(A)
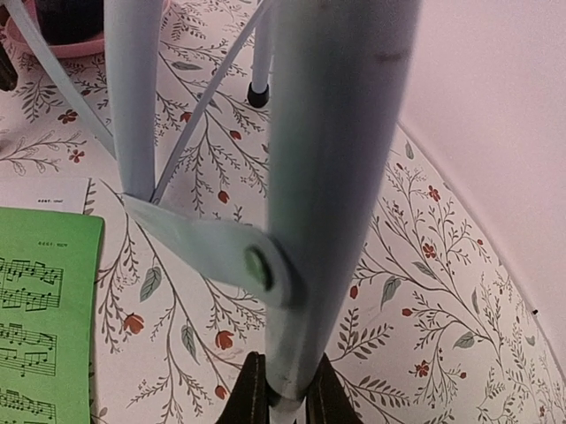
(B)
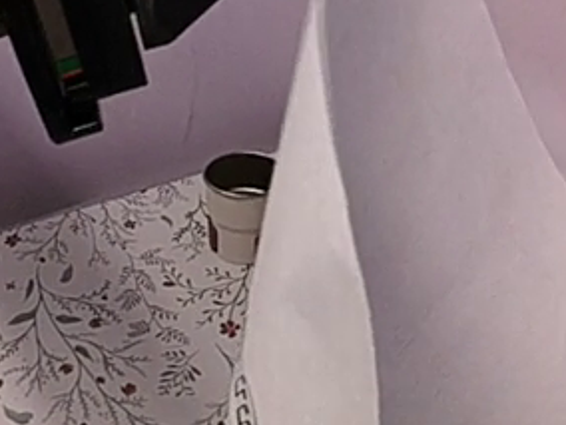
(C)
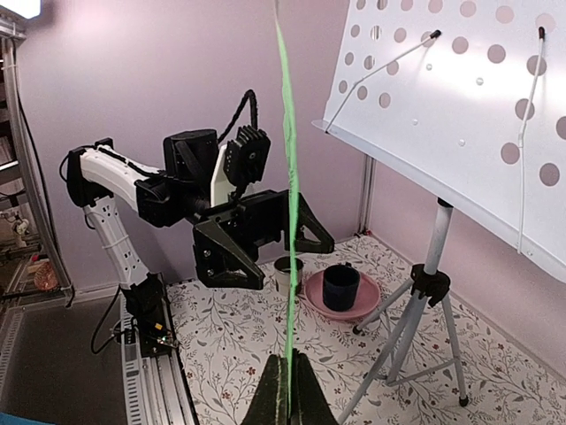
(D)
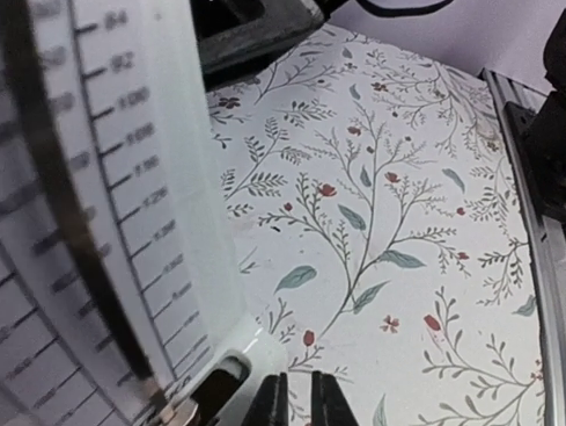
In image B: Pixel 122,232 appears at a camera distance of 679 mm.
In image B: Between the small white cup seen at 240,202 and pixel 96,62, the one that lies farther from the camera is the small white cup seen at 240,202.
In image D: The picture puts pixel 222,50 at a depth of 118 mm.
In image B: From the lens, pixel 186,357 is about 546 mm away.
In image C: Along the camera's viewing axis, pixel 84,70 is 548 mm out.
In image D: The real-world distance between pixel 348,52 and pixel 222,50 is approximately 353 mm.
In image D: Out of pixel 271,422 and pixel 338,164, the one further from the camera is pixel 338,164.
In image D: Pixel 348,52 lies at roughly 429 mm from the camera.
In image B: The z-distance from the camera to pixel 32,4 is 133 mm.
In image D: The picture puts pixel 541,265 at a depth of 243 mm.
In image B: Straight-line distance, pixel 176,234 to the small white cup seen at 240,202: 114 mm.
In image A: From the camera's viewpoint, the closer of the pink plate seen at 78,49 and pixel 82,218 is pixel 82,218.
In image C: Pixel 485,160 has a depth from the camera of 237 mm.
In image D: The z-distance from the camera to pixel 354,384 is 170 mm.
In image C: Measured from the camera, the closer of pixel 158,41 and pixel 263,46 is pixel 158,41.
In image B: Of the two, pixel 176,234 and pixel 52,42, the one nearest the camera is pixel 52,42.
